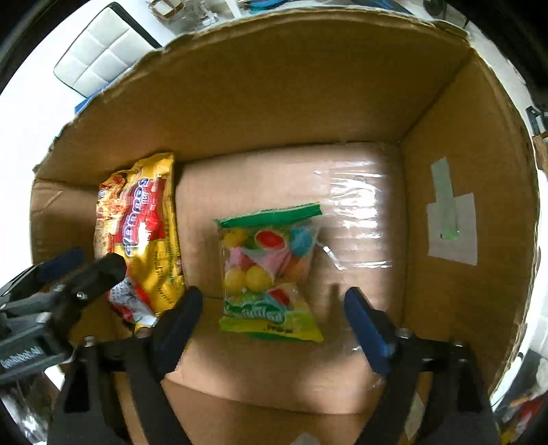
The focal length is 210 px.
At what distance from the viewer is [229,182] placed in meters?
0.14

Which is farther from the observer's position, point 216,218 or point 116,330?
point 116,330

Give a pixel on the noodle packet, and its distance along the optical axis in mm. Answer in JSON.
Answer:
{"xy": [144, 233], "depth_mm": 141}

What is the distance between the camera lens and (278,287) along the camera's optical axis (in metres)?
0.13

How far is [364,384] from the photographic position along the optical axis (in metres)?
0.13

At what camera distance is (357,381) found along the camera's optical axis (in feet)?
0.43

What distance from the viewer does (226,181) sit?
145 millimetres

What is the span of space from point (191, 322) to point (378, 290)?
114mm

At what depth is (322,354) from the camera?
0.14 meters

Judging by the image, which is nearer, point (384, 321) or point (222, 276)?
point (384, 321)

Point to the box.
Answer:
[462,154]

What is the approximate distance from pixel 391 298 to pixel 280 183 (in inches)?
4.24

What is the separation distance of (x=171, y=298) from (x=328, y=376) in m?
0.15

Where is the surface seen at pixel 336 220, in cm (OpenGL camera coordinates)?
(4.0, 0.7, -12.8)

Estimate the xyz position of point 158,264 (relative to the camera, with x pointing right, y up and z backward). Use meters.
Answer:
(-0.092, -0.026, -0.149)

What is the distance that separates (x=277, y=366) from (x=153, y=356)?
0.12 m

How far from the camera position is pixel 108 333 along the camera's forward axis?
0.19 meters

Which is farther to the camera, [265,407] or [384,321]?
[265,407]

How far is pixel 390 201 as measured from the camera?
11.7cm
